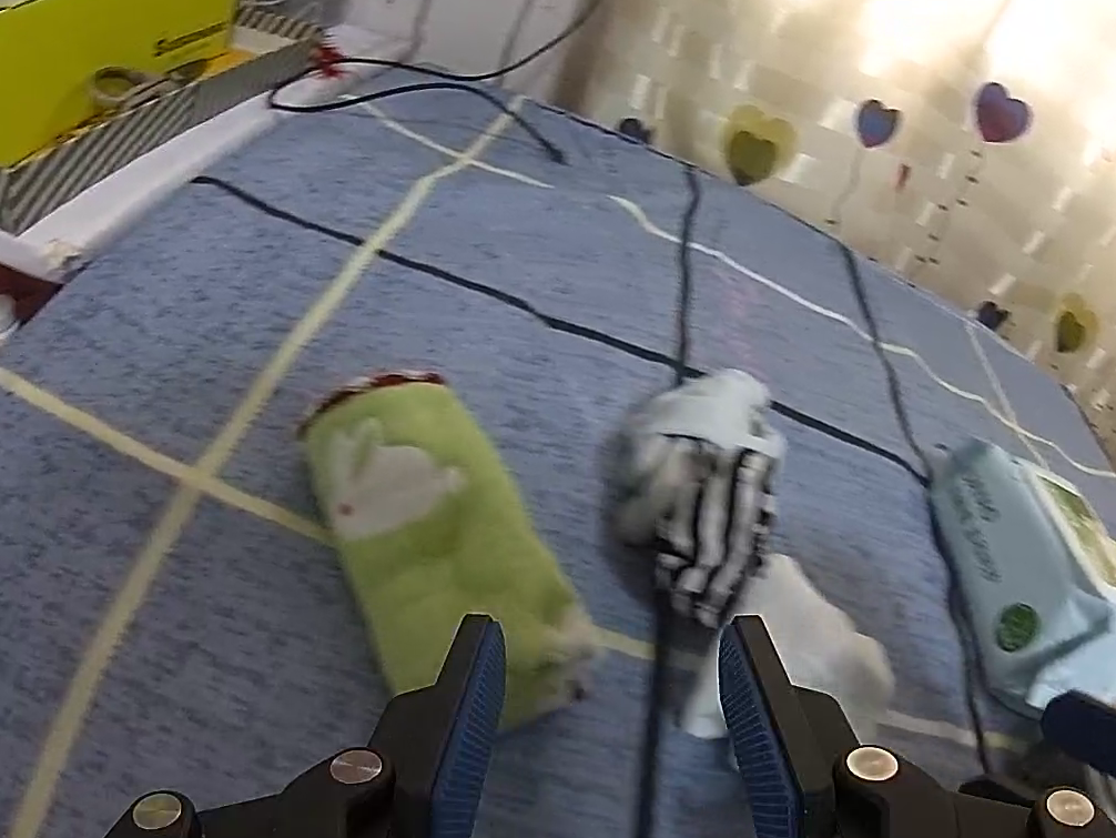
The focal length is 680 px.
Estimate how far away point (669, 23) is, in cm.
48.7
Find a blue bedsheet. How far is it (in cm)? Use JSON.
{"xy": [89, 601], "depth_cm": 15.1}
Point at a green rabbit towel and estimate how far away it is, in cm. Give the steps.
Location: (428, 521)
Endpoints: (353, 588), (527, 515)
Apparent span = sqrt((527 - 353)**2 + (588 - 515)**2) = 189 px
Actual span ~ 5.5 cm
Distance = focal length * actual span / apparent span = 680 * 5.5 / 189 = 19.8 cm
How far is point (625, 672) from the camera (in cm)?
21.5
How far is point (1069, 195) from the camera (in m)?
0.56
